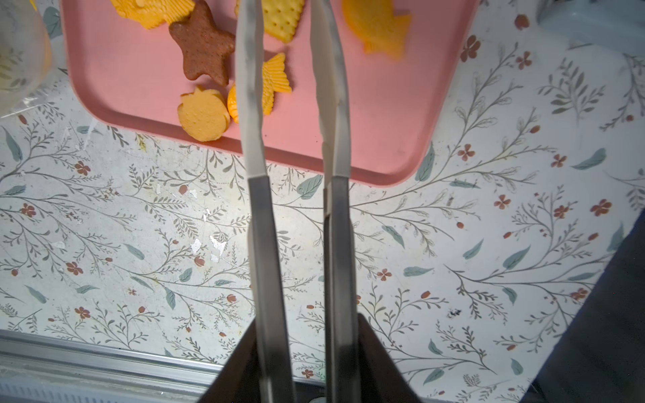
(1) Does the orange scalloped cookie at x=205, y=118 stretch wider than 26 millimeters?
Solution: Yes.
